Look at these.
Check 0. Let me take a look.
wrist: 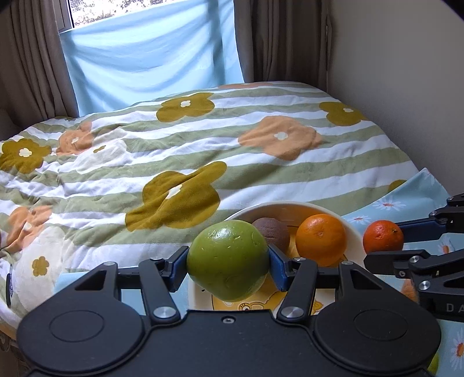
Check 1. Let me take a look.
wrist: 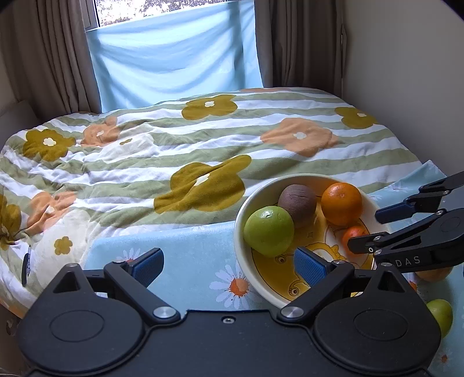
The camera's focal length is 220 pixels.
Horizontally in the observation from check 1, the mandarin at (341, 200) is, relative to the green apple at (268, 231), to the right.
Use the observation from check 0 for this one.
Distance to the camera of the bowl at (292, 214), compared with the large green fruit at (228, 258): farther.
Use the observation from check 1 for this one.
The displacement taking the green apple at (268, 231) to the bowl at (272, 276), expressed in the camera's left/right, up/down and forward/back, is 0.8 cm to the right, 5.2 cm down and 0.7 cm forward.
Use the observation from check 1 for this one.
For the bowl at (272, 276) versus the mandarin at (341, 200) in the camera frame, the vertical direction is down.
